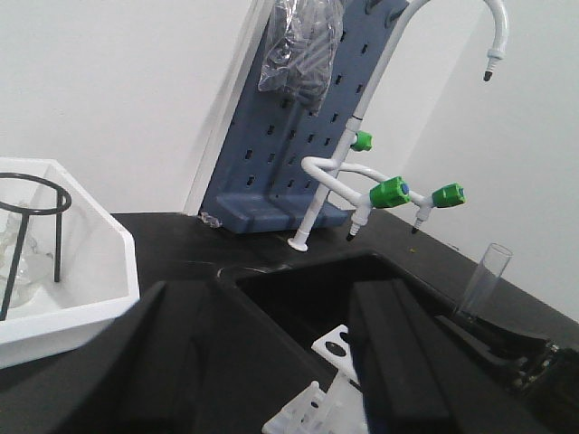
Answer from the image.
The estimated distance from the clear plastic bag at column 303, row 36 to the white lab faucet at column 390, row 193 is 30.1 centimetres.
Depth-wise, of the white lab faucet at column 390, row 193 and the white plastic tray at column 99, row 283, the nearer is the white plastic tray.
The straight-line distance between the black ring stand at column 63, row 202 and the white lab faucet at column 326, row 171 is 48.9 centimetres.
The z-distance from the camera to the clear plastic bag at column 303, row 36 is 73.1 centimetres.
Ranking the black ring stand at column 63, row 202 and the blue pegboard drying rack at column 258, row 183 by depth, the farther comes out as the blue pegboard drying rack.
